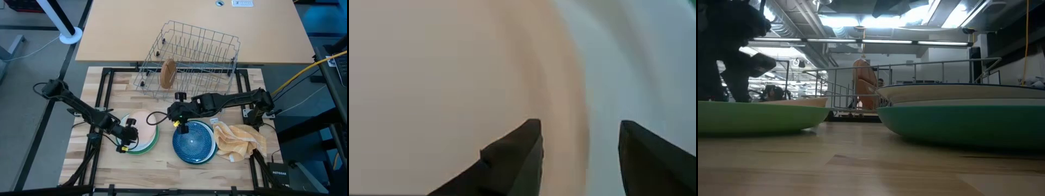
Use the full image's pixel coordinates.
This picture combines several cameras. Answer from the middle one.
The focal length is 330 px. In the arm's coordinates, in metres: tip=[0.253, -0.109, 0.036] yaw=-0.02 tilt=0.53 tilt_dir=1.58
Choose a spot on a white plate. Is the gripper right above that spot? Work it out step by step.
White plate: at (648, 96)
Where the gripper would land: (565, 136)
Error right in the picture ~ 0.036 m
Error up in the picture ~ 0.017 m
Picture right, in the arm's axes = (cos(yaw), sin(yaw)) = (cos(-0.02), sin(-0.02)) = (1.000, -0.020)
Picture up, in the arm's axes = (-sin(yaw), cos(yaw)) = (0.020, 1.000)
Move = error right * picture right + error up * picture up = 0.036 * (1.000, -0.020) + 0.017 * (0.020, 1.000) = (0.036, 0.016) m
Goal = tip + move = (0.253, -0.109) + (0.036, 0.016) = (0.289, -0.093) m
Distance to move = sqrt(0.036**2 + 0.016**2) = 0.039 m
Lined up (within 0.02 m)? 0.039 >= 0.02, so no
